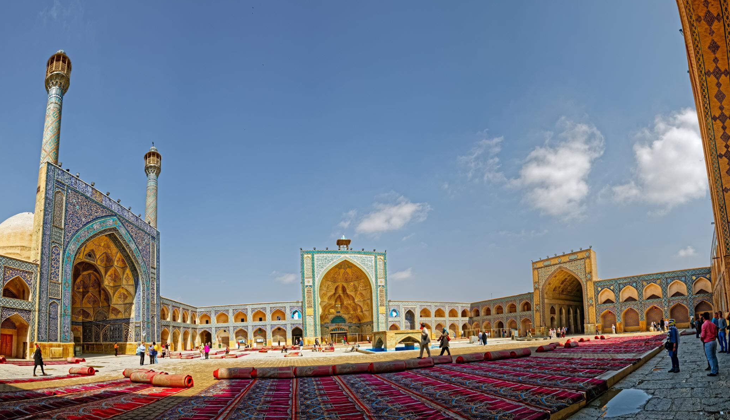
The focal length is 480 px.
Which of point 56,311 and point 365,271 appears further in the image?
point 365,271

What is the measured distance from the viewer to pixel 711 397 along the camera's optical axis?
198 inches

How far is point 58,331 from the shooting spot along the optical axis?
18175 millimetres

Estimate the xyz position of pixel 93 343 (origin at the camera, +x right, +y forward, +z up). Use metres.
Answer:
(-13.89, 25.11, -6.84)

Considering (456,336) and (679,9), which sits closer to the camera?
(679,9)

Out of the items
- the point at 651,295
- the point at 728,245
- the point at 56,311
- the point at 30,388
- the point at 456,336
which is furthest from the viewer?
the point at 456,336

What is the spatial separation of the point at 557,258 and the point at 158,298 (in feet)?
87.4

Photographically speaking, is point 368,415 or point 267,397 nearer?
point 368,415

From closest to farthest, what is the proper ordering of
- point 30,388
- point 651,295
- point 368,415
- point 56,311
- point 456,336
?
point 368,415, point 30,388, point 56,311, point 651,295, point 456,336

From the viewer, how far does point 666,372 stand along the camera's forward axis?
7434mm

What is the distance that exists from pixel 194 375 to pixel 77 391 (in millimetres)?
3166

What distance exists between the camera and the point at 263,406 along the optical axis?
5.96 meters

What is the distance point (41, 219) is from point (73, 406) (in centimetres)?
1443

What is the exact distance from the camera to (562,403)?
194 inches

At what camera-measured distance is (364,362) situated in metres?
14.8

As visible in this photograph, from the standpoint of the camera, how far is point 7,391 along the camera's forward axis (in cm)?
827

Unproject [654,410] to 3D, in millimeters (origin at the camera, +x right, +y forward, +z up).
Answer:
(2855, 4721, -1981)

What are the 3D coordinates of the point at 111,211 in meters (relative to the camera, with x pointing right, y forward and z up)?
(-11.78, 22.68, -0.07)

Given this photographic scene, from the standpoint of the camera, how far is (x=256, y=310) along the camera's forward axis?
134 ft

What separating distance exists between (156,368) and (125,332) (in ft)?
40.2

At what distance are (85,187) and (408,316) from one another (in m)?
30.0

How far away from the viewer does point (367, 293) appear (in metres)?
37.7

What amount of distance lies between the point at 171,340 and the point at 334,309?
12527mm
